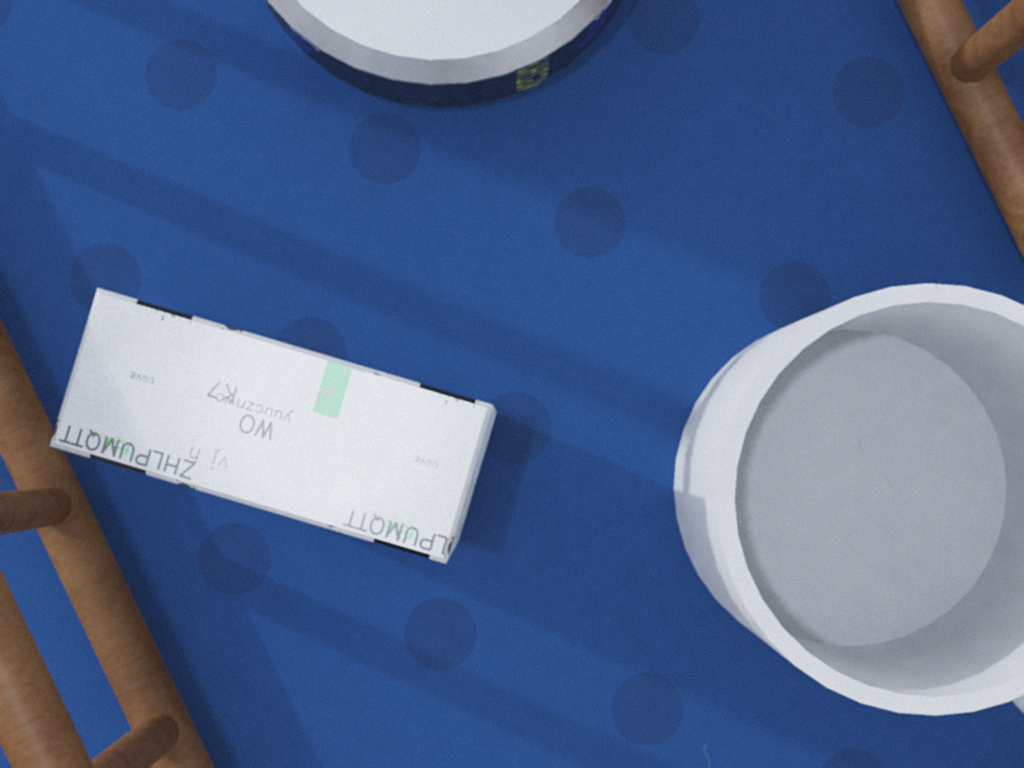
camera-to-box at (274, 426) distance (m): 0.327
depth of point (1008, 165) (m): 0.395
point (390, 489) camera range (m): 0.326
